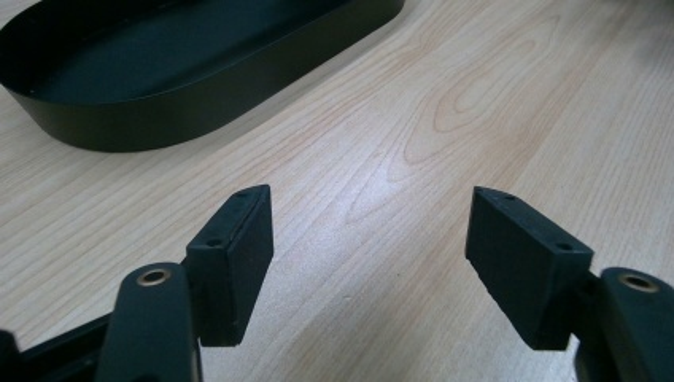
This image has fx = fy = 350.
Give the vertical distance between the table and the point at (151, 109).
0.024 m
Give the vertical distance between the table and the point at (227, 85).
0.020 m
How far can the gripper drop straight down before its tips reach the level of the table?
0.033 m
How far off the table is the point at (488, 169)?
0.000 m
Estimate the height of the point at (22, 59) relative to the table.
0.019 m
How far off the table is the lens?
0.127 m
